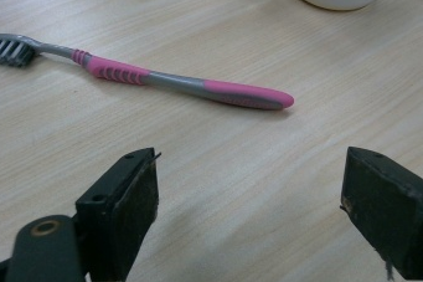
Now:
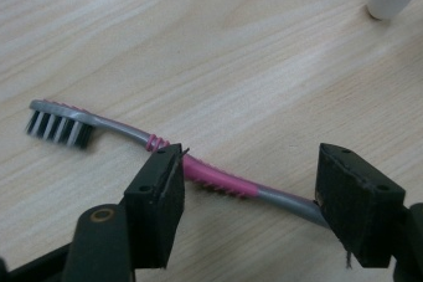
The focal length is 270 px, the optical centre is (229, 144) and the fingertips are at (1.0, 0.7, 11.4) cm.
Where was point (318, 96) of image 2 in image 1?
[204, 32]
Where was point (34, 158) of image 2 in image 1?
out of view
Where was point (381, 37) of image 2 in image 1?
[250, 0]
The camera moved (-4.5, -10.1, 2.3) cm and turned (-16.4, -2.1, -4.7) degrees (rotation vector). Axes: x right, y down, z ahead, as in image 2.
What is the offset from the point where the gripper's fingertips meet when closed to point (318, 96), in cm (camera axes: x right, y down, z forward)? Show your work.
Same point in image 1: (204, 32)
Lens distortion: small
Corrected for the turn = (204, 32) rotated by (16.4, 2.1, 4.7) degrees = (225, -75)
Disparity in y = -75 - 96 = -171 px
Pixels from centre = -75 - 144 = -219 px
Depth = (focal length × move down - pixels from centre × move ahead) / disparity = (270 × (-10.1) - (-219) × 2.3) / (-171) = (-2727 - (-503.7)) / (-171) = -2223.3 / (-171) = 13.0 cm
Right of the camera = (x - centre x) × depth / focal length = (318 - 229) × 13.0 / 270 = 4.3 cm
Down from the camera = (y - centre y) × depth / focal length = (96 - 144) × 13.0 / 270 = -2.3 cm
Offset = (right, down, depth) - fingertips = (4.3, -2.3, 13.0) - (1.0, 0.7, 11.4) = (3.3, -3.0, 1.6) cm
If I closed now, would that point be between the fingertips? no
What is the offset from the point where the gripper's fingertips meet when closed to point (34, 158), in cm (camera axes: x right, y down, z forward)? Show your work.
Same point in image 1: out of view, so can't triangulate
Depth by eye ≈ 12.0 cm
Right of the camera = (x - centre x) × depth / focal length = (34 - 229) × 12.0 / 270 = -8.7 cm
Down from the camera = (y - centre y) × depth / focal length = (158 - 144) × 12.0 / 270 = 0.6 cm
Offset = (right, down, depth) - fingertips = (-8.7, 0.6, 12.0) - (1.0, 0.7, 11.4) = (-9.7, -0.1, 0.6) cm
If I closed now, would that point be between the fingertips? no
